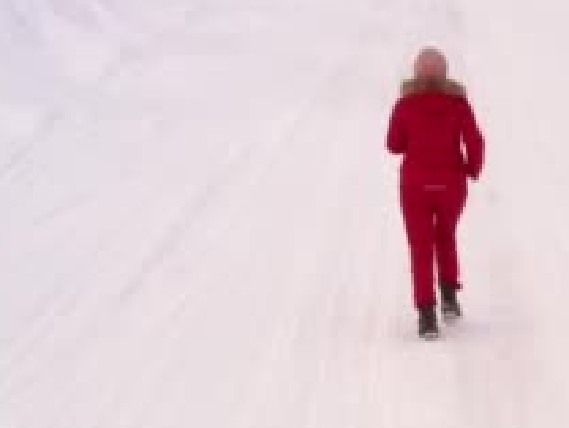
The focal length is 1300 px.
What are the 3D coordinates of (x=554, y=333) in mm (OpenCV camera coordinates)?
(1307, 583, 6216)

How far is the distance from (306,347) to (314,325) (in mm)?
331

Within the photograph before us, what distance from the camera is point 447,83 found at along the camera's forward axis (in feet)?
20.9

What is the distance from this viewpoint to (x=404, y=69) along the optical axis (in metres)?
15.3

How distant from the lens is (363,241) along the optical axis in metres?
8.09

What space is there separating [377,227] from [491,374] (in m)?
2.73

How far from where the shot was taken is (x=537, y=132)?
1107 cm

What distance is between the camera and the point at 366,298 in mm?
6969

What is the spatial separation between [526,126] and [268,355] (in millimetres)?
5843

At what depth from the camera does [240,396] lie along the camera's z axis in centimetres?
560

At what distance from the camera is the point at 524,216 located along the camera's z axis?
331 inches

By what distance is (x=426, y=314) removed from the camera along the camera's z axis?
247 inches

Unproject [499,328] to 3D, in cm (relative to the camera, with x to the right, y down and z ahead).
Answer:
(107, 57, 638)

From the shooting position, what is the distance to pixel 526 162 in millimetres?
9932

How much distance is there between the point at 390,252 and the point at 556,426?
2.87 meters

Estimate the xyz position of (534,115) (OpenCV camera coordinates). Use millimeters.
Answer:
(2306, -909, 11847)
